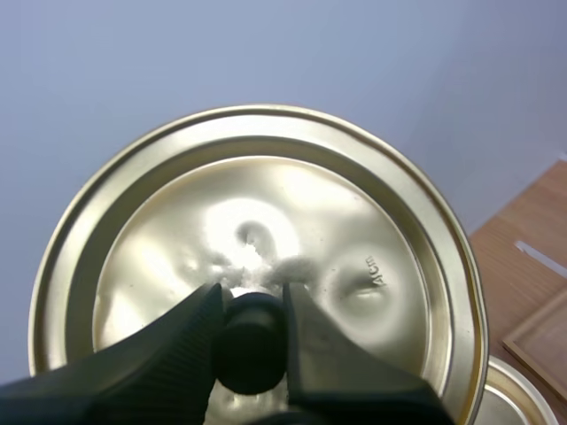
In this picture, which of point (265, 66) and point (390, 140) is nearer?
point (265, 66)

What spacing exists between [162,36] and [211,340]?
22.4 cm

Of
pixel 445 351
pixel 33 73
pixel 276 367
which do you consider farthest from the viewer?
pixel 33 73

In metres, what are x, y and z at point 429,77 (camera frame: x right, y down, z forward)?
(0.144, -0.139, 0.354)

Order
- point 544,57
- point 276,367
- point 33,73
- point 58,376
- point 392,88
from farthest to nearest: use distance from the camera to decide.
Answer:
1. point 544,57
2. point 392,88
3. point 33,73
4. point 276,367
5. point 58,376

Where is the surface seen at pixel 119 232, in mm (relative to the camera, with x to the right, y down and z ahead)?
(-74, 9, 149)

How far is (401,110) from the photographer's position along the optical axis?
0.361 m

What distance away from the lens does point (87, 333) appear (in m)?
0.146

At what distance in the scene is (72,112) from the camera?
0.257 m

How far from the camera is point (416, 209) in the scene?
0.144 m

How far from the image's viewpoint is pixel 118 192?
143 mm

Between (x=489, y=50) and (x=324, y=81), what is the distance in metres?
0.206

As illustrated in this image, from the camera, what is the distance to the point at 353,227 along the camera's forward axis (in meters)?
0.150

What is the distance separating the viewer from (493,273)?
0.507 m

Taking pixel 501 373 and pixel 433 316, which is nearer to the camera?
pixel 433 316

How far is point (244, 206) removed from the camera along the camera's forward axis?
0.149 m

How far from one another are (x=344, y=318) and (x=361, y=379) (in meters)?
0.086

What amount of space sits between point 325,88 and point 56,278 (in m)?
0.253

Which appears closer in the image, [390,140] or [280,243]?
[280,243]

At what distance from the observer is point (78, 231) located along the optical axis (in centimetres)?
14.2

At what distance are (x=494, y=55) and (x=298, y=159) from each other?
0.352 meters

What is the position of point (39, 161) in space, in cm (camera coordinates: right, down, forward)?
(-19.6, -3.9, 26.7)

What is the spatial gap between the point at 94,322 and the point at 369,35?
0.298 metres
